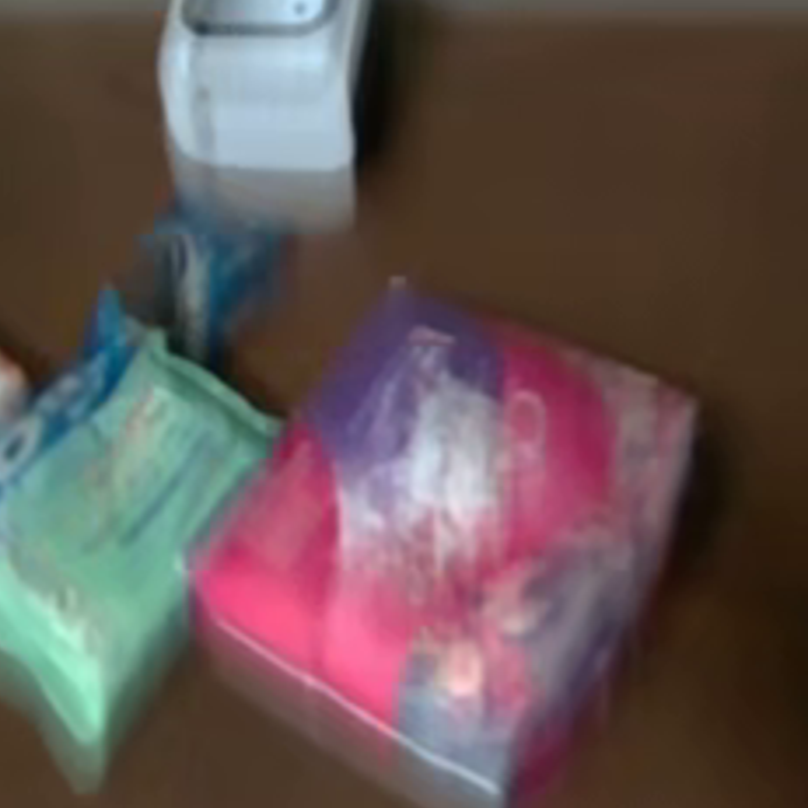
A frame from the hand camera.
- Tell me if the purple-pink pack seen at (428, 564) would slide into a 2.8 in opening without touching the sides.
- No
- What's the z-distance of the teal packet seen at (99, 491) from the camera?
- Approx. 15.6 in
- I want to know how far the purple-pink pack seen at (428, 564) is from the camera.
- Approx. 13.2 in
